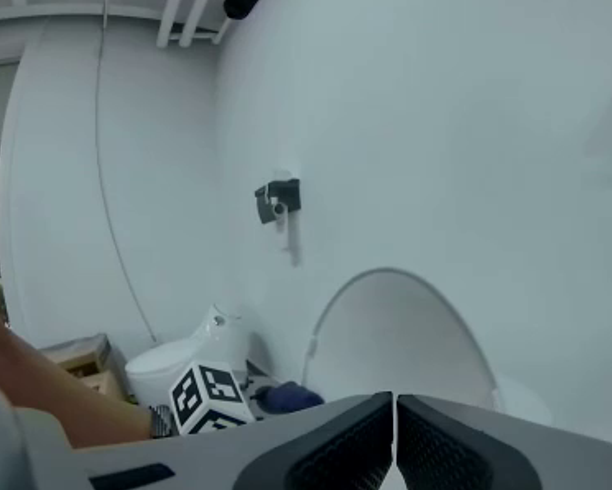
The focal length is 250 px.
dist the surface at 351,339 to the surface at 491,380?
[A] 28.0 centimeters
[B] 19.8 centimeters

B

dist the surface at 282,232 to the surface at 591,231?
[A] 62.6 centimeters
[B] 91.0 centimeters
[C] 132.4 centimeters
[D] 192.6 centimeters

B

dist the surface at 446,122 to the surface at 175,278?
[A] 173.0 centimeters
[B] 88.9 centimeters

A

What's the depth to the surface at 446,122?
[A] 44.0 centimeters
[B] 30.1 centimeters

A

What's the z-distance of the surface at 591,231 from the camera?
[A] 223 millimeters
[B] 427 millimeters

A

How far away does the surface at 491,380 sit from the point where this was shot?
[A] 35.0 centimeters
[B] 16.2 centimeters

B

